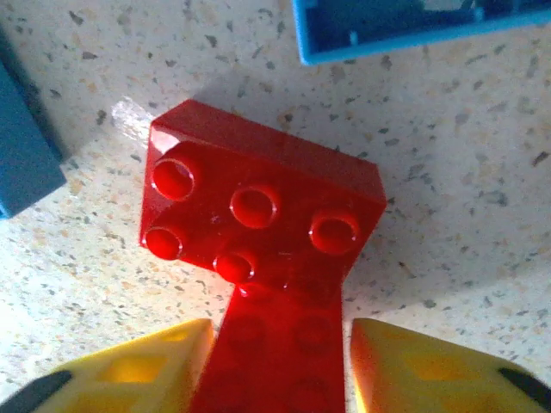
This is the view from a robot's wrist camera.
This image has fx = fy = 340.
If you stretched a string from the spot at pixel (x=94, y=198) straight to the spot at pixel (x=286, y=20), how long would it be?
~7.2 cm
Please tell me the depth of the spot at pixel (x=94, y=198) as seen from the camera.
~9.8 cm
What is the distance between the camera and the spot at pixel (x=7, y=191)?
~7.4 cm
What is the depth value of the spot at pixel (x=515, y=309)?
~9.5 cm
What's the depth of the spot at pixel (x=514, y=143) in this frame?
~7.3 cm
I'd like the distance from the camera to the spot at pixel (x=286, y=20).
~6.8 cm
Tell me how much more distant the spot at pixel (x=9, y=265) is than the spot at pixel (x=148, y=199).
~4.8 cm
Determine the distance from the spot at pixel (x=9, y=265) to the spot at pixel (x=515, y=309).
~16.5 cm
